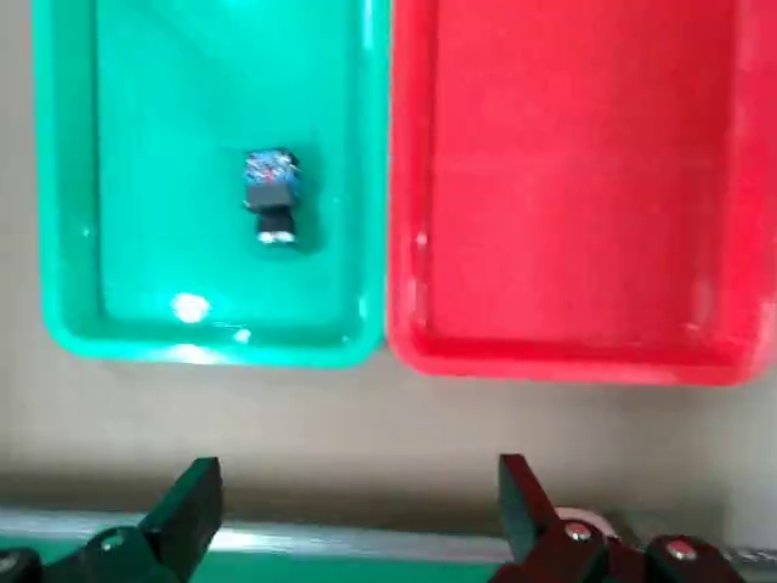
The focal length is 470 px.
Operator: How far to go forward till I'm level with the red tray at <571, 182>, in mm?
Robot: I'd say 202 mm.
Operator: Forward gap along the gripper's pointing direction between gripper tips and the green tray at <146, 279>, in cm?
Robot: About 22.8 cm, forward only.
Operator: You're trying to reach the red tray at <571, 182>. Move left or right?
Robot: Right!
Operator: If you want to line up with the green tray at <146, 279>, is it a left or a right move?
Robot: Pretty sure it's left.
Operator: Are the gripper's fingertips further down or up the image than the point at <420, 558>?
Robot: In the image, the gripper's fingertips appear further up.
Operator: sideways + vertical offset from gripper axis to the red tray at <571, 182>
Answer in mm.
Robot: To line the gripper up with the red tray at <571, 182> in its own frame, it should move 140 mm to the right and 113 mm up.
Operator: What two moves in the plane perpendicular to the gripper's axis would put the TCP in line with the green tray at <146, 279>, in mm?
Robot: Shift 189 mm to the left and 40 mm up.
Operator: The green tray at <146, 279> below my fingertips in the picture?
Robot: No.
